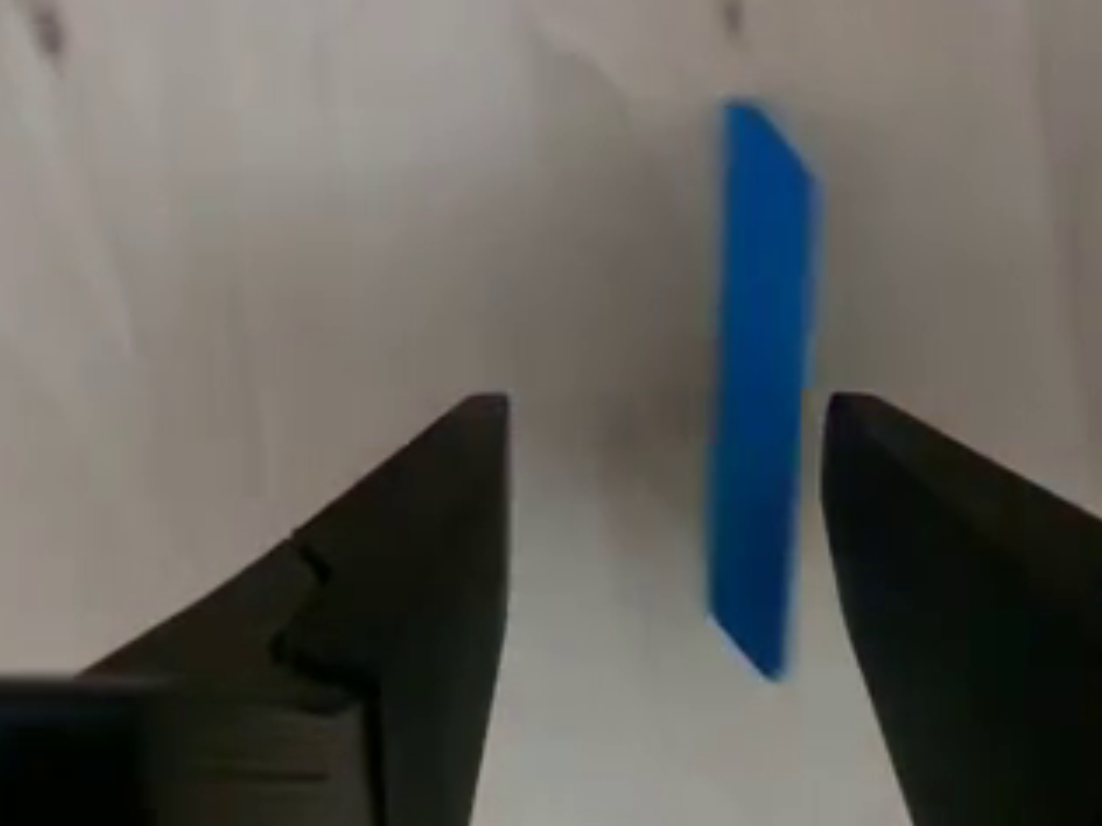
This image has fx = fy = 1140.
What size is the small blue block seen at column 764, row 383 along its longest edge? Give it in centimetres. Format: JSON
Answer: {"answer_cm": 5.6}
